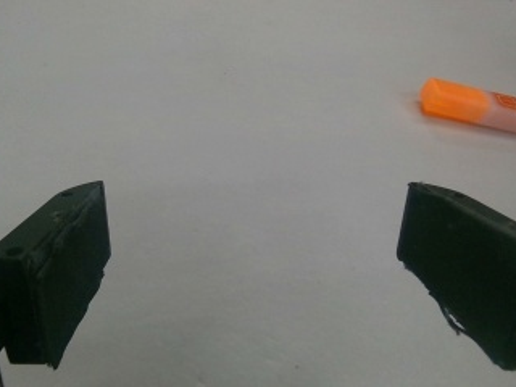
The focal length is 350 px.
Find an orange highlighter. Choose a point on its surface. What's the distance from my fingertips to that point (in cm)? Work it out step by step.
Where the fingertips would meet: pixel (248, 199), depth ≈ 11.2 cm
Orange highlighter: pixel (453, 100), depth ≈ 23.2 cm
Forward = object depth − fingertip depth = 23.2 − 11.2 = 12.0 cm
Right of the fingertips ≈ 14.8 cm
Down from the fingertips ≈ -6.4 cm
Distance = √(forward² + right² + down²) = √(12.0² + 14.8² + (-6.4)²) = 20.1 cm
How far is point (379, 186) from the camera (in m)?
0.195
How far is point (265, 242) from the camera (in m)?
0.162
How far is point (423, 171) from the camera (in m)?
0.206
